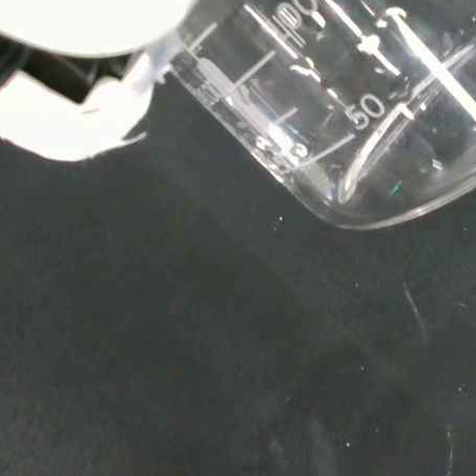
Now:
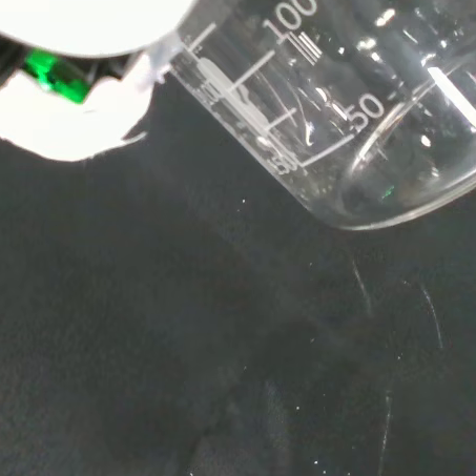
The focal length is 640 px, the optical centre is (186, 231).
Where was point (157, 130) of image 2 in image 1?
[186, 145]
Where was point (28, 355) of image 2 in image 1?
[53, 383]
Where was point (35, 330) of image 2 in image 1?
[60, 356]
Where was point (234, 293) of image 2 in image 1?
[273, 317]
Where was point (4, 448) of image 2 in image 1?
out of view
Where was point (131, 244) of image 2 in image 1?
[161, 264]
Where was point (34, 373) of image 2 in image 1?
[58, 403]
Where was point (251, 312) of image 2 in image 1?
[292, 337]
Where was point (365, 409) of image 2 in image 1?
[423, 446]
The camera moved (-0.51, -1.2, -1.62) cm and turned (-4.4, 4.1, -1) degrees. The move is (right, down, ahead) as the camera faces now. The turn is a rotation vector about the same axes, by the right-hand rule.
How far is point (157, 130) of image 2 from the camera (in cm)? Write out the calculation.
Match in image 1: (186, 145)
Lens distortion: small
Without the rotation = (186, 145) rotated by (4.4, -4.1, 1) degrees = (142, 94)
Disparity in y = 94 - 130 = -36 px
Pixels from centre = 94 - 231 = -137 px
Depth = (focal length * move down - pixels from centre * move ahead) / disparity = (640 * (-1.2) - (-137) * (-1.62)) / (-36) = (-768 - 221.94) / (-36) = -989.94 / (-36) = 27.5 cm
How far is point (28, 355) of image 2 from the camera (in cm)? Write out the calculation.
Match in image 1: (53, 383)
Lens distortion: small
Without the rotation = (53, 383) rotated by (4.4, -4.1, 1) degrees = (5, 331)
Disparity in y = 331 - 355 = -24 px
Pixels from centre = 331 - 231 = 100 px
Depth = (focal length * move down - pixels from centre * move ahead) / disparity = (640 * (-1.2) - 100 * (-1.62)) / (-24) = (-768 - (-162)) / (-24) = -606 / (-24) = 25.2 cm
